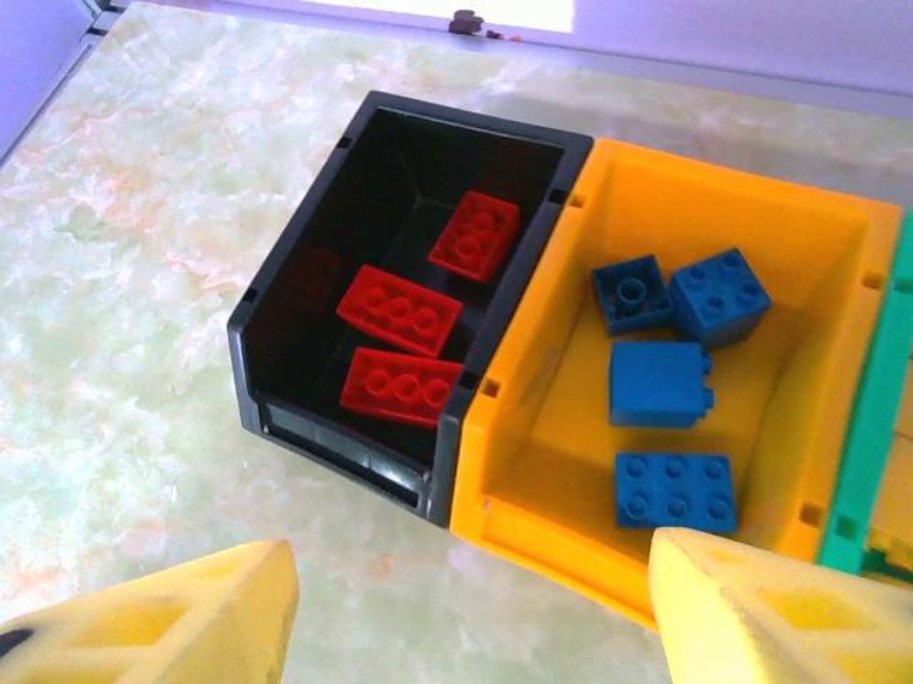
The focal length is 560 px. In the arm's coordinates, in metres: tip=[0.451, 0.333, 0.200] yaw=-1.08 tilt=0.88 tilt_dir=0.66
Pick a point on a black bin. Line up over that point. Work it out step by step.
Black bin: pixel (378, 205)
Where the gripper would land: (547, 578)
Error right in the picture ≈ -0.076 m
Error up in the picture ≈ 0.193 m
Picture right, in the arm's axes = (cos(yaw), sin(yaw)) = (cos(-1.08), sin(-1.08)) = (0.471, -0.882)
Picture up, in the arm's axes = (-sin(yaw), cos(yaw)) = (0.882, 0.471)
Move = error right × picture right + error up × picture up = -0.076 × (0.471, -0.882) + 0.193 × (0.882, 0.471) = (0.134, 0.158) m
New position = tip + move = (0.451, 0.333) + (0.134, 0.158) = (0.585, 0.491) m
Distance to move = √(0.134² + 0.158²) = 0.207 m
Lined up before the move (within 0.02 m)? 0.207 ≥ 0.02, so no
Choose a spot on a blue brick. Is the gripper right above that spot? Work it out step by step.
Blue brick: pixel (682, 490)
Where the gripper would land: (547, 578)
Error right in the picture ≈ 0.059 m
Error up in the picture ≈ 0.033 m
Picture right, in the arm's axes = (cos(yaw), sin(yaw)) = (cos(-1.08), sin(-1.08)) = (0.471, -0.882)
Picture up, in the arm's axes = (-sin(yaw), cos(yaw)) = (0.882, 0.471)
Move = error right × picture right + error up × picture up = 0.059 × (0.471, -0.882) + 0.033 × (0.882, 0.471) = (0.057, -0.036) m
New position = tip + move = (0.451, 0.333) + (0.057, -0.036) = (0.508, 0.297) m
Distance to move = √(0.057² + (-0.036)²) = 0.067 m
Lined up (within 0.02 m)? 0.067 ≥ 0.02, so no
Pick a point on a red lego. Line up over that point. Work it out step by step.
Red lego: pixel (474, 242)
Where the gripper would land: (547, 578)
Error right in the picture ≈ -0.025 m
Error up in the picture ≈ 0.169 m
Picture right, in the arm's axes = (cos(yaw), sin(yaw)) = (cos(-1.08), sin(-1.08)) = (0.471, -0.882)
Picture up, in the arm's axes = (-sin(yaw), cos(yaw)) = (0.882, 0.471)
Move = error right × picture right + error up × picture up = -0.025 × (0.471, -0.882) + 0.169 × (0.882, 0.471) = (0.137, 0.102) m
New position = tip + move = (0.451, 0.333) + (0.137, 0.102) = (0.588, 0.435) m
Distance to move = √(0.137² + 0.102²) = 0.171 m
Lined up before the move (within 0.02 m)? 0.171 ≥ 0.02, so no
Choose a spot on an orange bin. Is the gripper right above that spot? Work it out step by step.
Orange bin: pixel (699, 213)
Where the gripper would land: (547, 578)
Error right in the picture ≈ 0.081 m
Error up in the picture ≈ 0.145 m
Picture right, in the arm's axes = (cos(yaw), sin(yaw)) = (cos(-1.08), sin(-1.08)) = (0.471, -0.882)
Picture up, in the arm's axes = (-sin(yaw), cos(yaw)) = (0.882, 0.471)
Move = error right × picture right + error up × picture up = 0.081 × (0.471, -0.882) + 0.145 × (0.882, 0.471) = (0.166, -0.003) m
New position = tip + move = (0.451, 0.333) + (0.166, -0.003) = (0.617, 0.330) m
Distance to move = √(0.166² + (-0.003)²) = 0.166 m
Lined up (within 0.02 m)? 0.166 ≥ 0.02, so no
